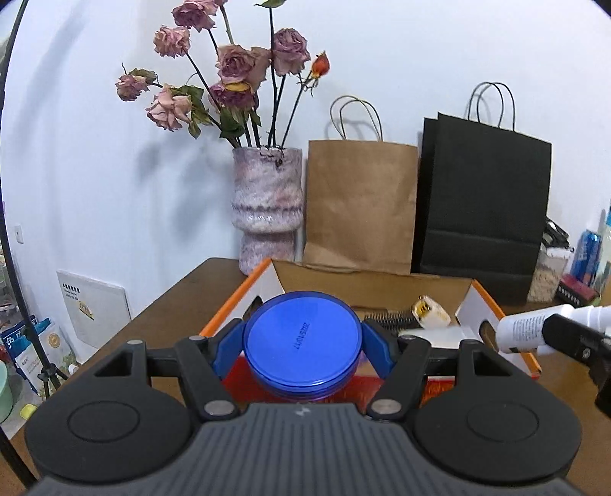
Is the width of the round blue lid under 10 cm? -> yes
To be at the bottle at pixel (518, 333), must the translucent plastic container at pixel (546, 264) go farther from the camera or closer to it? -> closer
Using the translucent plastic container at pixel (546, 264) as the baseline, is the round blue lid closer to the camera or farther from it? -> closer
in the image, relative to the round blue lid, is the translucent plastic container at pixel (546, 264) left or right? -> right
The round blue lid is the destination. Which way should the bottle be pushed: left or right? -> left
